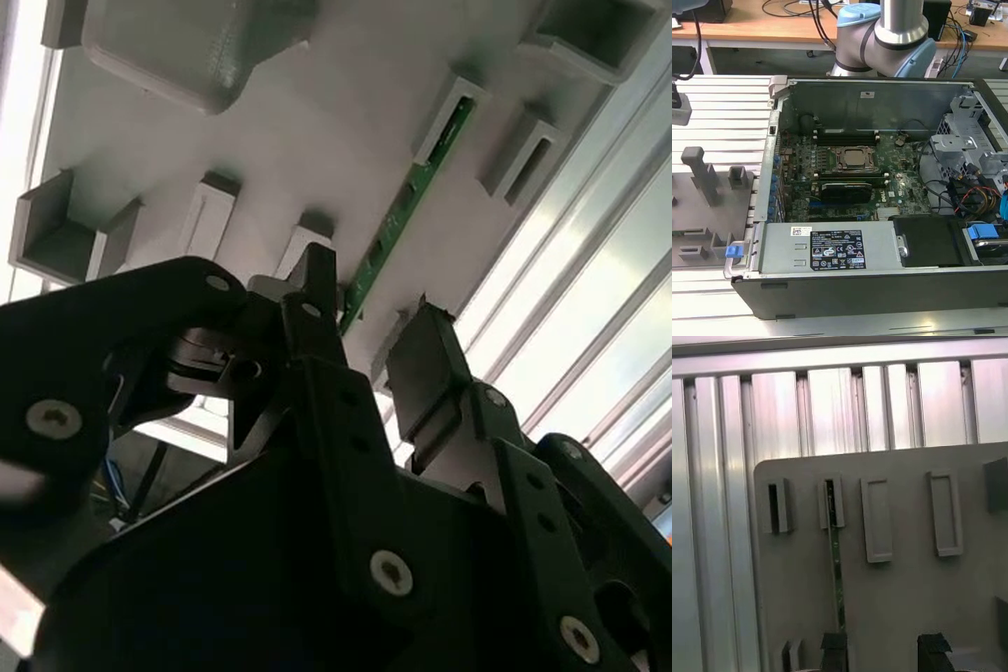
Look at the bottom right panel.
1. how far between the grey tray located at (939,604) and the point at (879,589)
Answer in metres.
Approximately 0.043 metres
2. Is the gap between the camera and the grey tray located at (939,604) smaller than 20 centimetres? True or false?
False
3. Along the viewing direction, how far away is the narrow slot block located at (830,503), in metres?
Approximately 0.251 metres
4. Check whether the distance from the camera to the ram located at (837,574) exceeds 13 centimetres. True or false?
True
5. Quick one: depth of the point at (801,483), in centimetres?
Approximately 27.1 centimetres
